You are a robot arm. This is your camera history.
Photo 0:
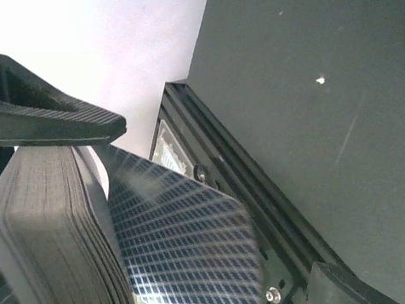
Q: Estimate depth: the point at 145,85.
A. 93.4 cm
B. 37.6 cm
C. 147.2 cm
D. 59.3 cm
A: D
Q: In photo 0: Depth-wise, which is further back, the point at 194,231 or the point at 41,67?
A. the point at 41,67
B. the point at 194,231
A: A
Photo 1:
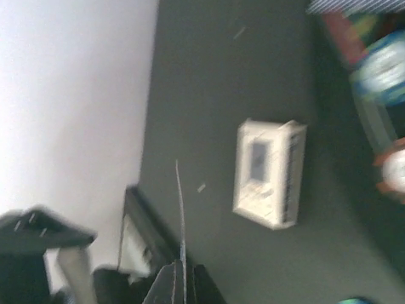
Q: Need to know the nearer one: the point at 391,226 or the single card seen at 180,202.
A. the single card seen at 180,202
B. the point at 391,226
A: B
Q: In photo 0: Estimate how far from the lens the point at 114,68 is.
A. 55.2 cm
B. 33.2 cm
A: A
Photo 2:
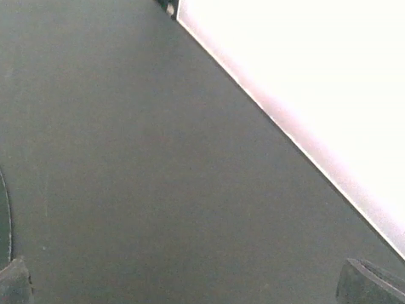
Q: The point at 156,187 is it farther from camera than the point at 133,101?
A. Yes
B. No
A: B
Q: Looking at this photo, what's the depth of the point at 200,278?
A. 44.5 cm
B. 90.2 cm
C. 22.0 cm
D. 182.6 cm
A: C
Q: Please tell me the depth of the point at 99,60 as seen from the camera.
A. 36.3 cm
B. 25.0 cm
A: A
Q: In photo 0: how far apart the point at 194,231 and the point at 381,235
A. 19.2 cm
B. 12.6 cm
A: A
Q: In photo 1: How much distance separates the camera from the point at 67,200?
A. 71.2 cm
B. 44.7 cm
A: A
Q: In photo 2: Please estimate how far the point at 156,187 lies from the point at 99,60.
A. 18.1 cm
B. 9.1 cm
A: A
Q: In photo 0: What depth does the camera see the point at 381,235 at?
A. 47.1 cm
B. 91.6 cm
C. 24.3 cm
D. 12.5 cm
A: C
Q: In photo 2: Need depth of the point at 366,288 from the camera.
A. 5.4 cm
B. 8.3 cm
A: B
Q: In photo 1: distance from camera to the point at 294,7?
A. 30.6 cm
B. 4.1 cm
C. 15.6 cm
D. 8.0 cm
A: A
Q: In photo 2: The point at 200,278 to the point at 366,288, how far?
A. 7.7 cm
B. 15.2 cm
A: B
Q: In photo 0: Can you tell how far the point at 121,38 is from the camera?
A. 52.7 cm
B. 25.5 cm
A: A
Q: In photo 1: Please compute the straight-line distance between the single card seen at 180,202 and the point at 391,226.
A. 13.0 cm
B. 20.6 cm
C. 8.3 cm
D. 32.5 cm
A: D
